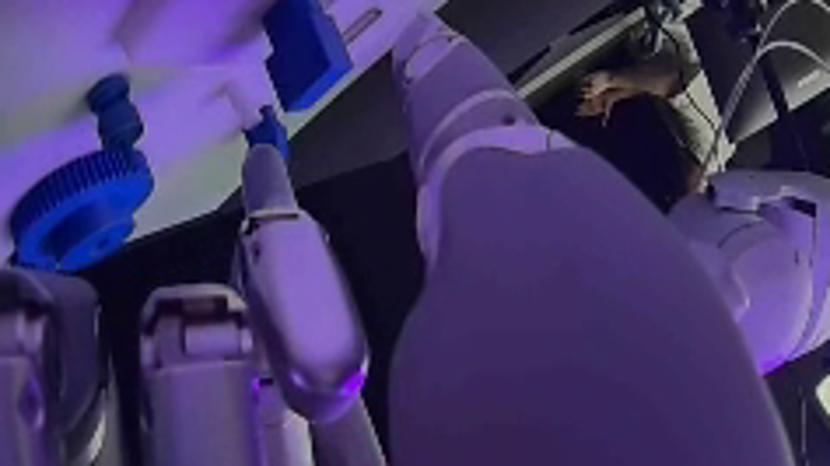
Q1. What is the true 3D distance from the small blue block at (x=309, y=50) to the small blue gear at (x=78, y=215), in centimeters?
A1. 10.6 cm

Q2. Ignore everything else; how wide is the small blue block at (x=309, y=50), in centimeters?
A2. 2.3 cm

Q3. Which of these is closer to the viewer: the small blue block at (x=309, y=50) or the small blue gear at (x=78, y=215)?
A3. the small blue block

